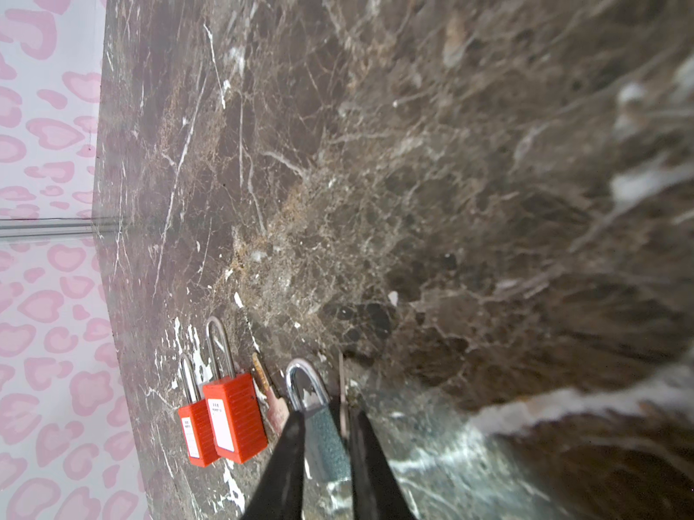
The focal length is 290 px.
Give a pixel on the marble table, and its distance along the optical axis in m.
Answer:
[451,180], 0.089 m

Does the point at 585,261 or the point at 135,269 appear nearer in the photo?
the point at 585,261

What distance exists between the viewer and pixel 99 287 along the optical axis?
0.690 m

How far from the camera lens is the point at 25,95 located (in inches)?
16.21

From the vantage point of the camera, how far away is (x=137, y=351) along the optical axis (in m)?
0.447

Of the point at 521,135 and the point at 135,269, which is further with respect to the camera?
the point at 135,269

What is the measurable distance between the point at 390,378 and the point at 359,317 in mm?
25

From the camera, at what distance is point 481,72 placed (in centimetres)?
8.1

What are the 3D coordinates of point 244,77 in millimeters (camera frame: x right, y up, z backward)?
(-56, 93, -154)

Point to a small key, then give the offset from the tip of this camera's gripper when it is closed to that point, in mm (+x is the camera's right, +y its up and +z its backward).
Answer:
(341,382), offset (6, -1, -37)

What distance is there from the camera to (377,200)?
107 mm

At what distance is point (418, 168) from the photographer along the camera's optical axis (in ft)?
0.313

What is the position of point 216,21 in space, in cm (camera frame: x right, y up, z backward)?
(-7.8, 13.2, -16.7)

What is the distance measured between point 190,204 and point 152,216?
11.2cm

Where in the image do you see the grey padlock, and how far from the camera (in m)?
[327,445], 0.124 m

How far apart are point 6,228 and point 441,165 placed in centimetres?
93.6

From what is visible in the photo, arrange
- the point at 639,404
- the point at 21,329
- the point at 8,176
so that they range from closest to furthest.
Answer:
the point at 639,404 < the point at 8,176 < the point at 21,329

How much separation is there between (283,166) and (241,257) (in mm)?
67

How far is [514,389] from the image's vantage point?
0.278ft

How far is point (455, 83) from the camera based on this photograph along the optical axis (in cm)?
8.5
